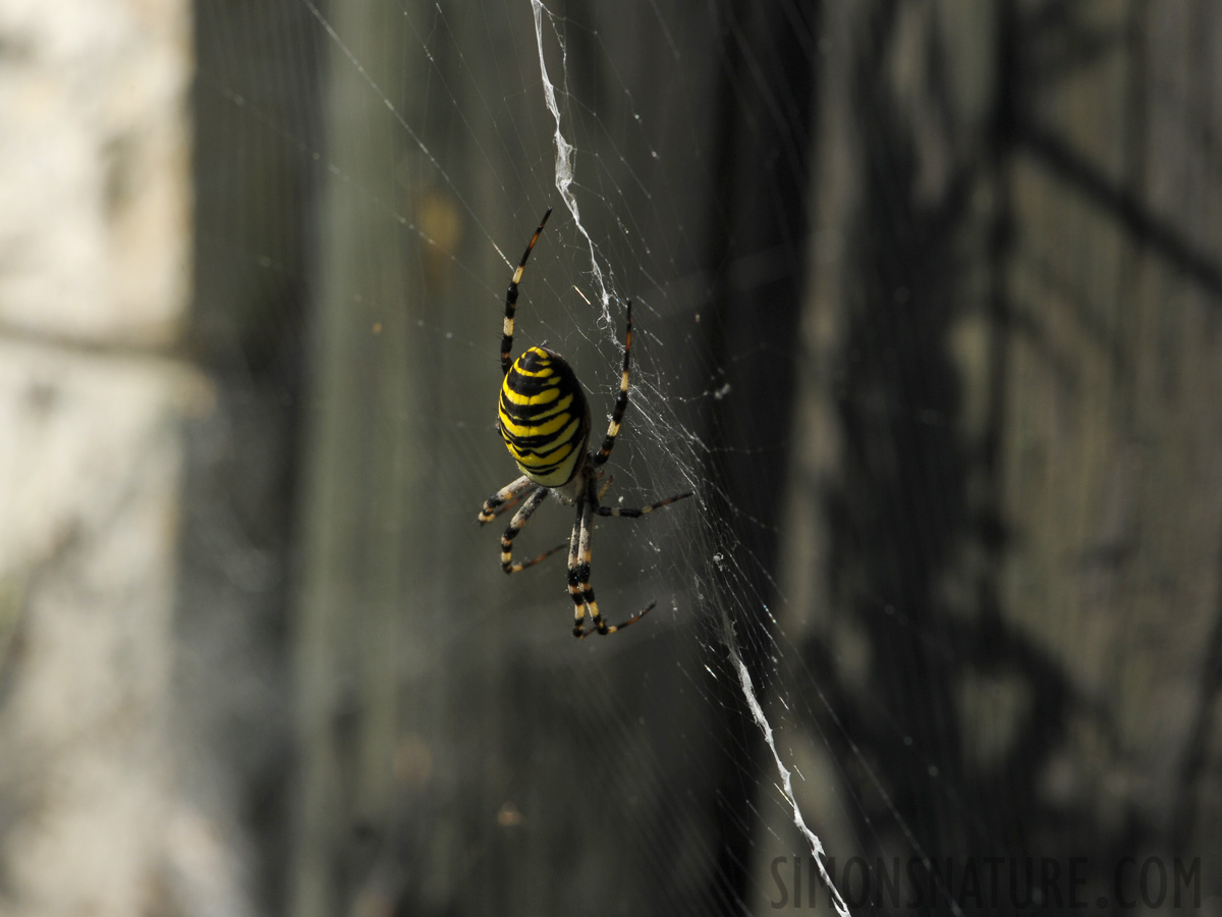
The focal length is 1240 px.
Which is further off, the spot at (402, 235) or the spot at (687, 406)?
When the spot at (402, 235) and the spot at (687, 406) are compared by camera distance, the farther is the spot at (402, 235).
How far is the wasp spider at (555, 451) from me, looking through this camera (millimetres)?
Measured from the camera, the wasp spider at (555, 451) is 117 mm away.
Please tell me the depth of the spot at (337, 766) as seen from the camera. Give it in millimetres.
The distance from the camera to the spot at (337, 766) is 151 mm.
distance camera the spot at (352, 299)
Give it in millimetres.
From the lens, the spot at (352, 299) is about 147 mm away.
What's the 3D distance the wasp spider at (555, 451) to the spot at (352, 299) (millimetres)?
From the wasp spider at (555, 451) to the spot at (352, 299) it is 41 mm.
